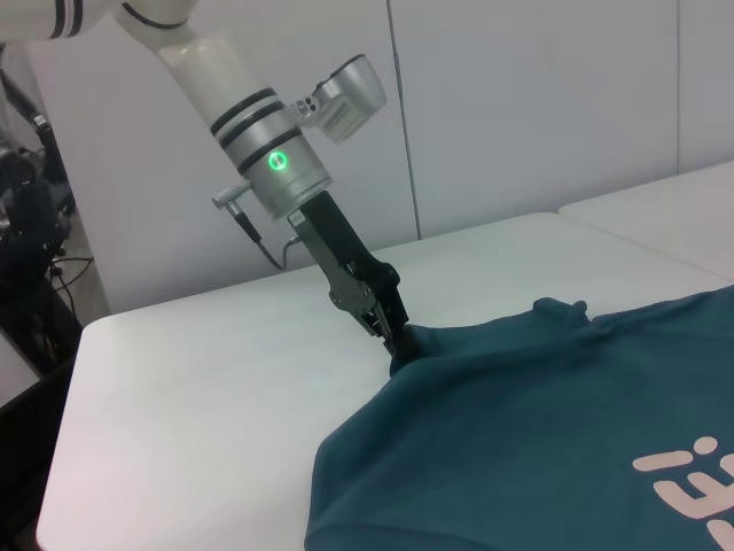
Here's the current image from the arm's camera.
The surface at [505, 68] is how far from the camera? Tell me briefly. That's 861 mm.
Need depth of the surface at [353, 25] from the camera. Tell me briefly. It's 801 mm away.
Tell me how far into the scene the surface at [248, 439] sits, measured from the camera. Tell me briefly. The camera is 520 mm from the surface at [248, 439].
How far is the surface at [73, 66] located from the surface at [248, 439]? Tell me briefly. approx 467 mm
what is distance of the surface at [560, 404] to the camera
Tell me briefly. Its depth is about 493 mm.
